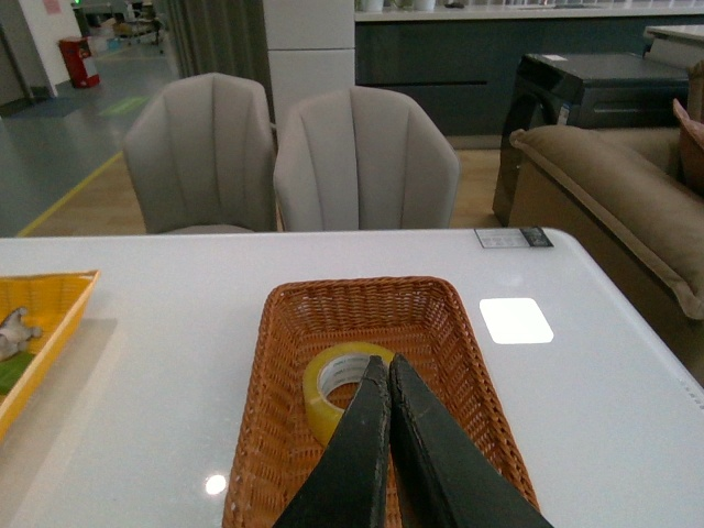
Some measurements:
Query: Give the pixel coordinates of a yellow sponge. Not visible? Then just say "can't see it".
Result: can't see it
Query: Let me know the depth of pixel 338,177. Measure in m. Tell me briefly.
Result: It's 1.105 metres away.
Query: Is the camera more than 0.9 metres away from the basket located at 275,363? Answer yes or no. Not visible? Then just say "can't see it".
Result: no
